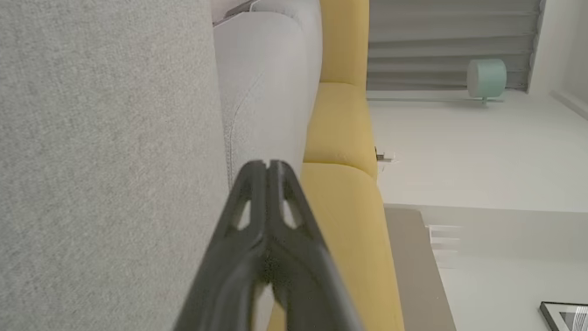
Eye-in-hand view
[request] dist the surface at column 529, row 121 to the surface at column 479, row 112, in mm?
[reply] 329mm
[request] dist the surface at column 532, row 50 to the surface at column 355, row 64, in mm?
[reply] 1612mm
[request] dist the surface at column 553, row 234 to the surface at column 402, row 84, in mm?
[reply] 2028mm
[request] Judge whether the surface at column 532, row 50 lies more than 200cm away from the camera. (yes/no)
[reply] yes
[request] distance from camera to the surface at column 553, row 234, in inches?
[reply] 80.5in
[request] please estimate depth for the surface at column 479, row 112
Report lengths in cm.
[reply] 321.7cm
